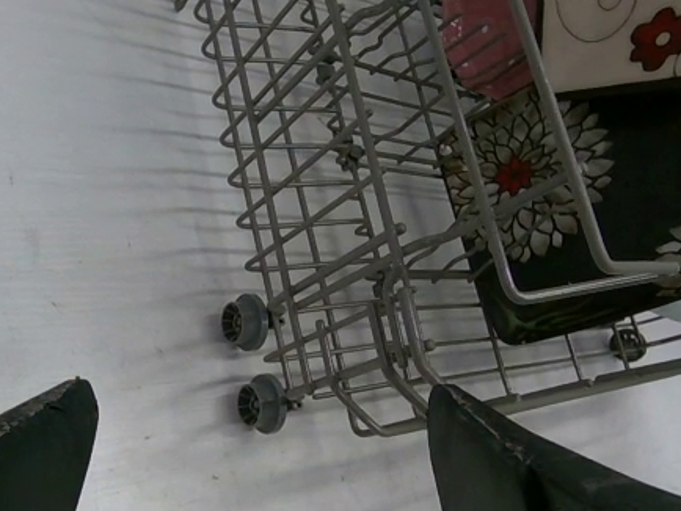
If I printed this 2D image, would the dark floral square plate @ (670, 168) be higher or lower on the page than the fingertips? higher
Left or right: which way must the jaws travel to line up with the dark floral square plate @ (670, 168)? right
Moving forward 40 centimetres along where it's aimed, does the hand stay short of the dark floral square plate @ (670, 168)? nope
